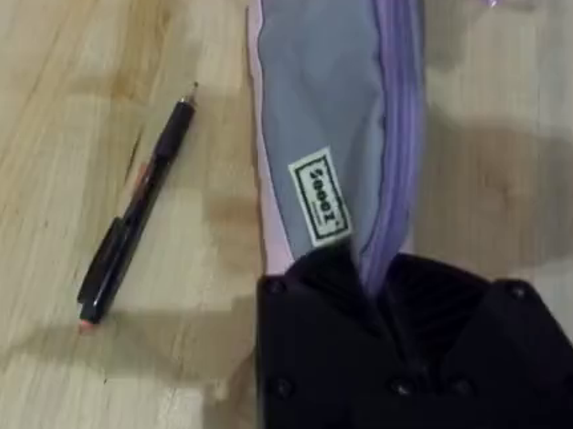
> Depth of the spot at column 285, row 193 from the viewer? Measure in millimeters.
about 208 mm
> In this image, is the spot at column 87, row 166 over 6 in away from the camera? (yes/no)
yes
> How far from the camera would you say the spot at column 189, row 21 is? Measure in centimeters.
about 29.6 cm
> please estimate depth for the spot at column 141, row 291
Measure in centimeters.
about 23.7 cm
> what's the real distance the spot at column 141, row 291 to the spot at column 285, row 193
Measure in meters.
about 0.091 m
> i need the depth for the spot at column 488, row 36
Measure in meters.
about 0.324 m
